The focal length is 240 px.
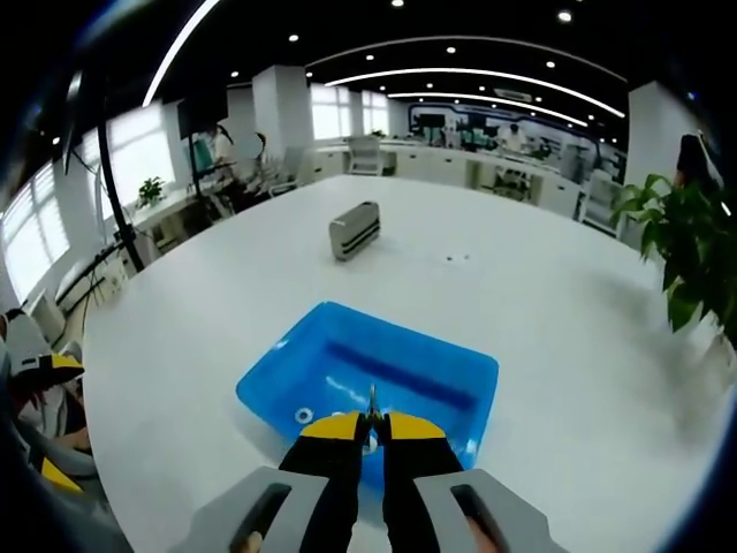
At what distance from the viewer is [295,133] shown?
3.41m

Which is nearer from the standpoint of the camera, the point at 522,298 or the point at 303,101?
the point at 522,298

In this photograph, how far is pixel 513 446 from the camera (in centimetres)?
15.1

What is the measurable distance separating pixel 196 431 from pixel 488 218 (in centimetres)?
68.7

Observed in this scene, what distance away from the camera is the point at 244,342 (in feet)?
0.84

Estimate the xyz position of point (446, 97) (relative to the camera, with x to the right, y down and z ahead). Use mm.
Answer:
(1730, -4583, 4074)

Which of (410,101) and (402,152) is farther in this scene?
(410,101)

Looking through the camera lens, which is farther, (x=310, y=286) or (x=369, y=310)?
(x=310, y=286)

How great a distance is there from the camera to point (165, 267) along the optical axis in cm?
43.2

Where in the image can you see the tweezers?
(373,409)

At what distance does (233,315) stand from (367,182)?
0.74 metres

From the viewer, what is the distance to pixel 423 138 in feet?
14.80

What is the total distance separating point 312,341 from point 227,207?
225.4 centimetres

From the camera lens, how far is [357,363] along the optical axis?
9.03 inches

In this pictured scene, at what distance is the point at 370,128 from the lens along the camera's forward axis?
513.9cm

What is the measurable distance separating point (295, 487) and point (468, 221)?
1.907ft

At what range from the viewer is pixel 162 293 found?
34.8cm

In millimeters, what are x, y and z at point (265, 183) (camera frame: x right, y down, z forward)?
(-950, -994, 1873)
